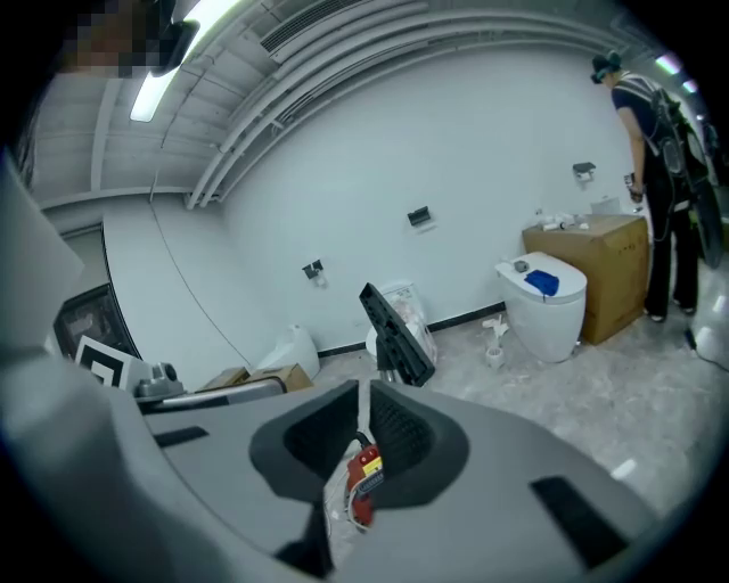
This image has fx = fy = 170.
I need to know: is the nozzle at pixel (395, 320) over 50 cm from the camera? No
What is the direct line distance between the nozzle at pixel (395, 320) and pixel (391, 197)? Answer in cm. 135.8
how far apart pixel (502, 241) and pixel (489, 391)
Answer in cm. 115.3
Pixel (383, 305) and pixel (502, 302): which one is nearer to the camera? pixel (383, 305)
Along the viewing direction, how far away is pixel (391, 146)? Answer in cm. 116.4
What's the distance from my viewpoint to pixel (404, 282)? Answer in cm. 127.5
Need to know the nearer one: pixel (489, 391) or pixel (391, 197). pixel (489, 391)
